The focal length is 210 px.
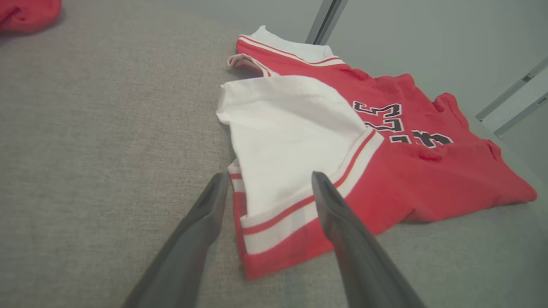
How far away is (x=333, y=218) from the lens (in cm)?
7.7

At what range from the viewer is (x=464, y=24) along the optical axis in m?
0.65

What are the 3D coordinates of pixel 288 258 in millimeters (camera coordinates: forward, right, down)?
(111, 9, 58)

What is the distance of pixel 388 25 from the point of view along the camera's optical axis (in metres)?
0.63

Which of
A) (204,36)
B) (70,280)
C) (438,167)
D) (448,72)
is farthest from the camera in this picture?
(448,72)

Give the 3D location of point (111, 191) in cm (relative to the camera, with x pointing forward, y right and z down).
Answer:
(10.5, -8.1, 2.1)

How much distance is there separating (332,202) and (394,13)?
74.7cm

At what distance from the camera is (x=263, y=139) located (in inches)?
5.84

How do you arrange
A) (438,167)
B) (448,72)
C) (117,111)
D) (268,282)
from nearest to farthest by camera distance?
(268,282) < (117,111) < (438,167) < (448,72)

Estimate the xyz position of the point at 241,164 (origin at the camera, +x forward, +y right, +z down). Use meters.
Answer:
(0.129, -0.019, 0.009)

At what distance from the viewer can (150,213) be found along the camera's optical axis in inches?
4.16

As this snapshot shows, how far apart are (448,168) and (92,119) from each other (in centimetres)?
28.8

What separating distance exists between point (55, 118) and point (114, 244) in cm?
8.5

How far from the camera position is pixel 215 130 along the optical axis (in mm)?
151

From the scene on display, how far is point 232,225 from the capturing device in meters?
0.12

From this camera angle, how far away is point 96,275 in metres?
0.09

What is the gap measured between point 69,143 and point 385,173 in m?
0.21

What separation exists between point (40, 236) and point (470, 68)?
1.17 meters

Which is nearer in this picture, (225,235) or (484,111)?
(225,235)

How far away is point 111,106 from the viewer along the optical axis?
13.4 cm

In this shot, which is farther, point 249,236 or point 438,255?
point 438,255

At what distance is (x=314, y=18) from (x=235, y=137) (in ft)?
1.94

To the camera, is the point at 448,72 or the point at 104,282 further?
the point at 448,72
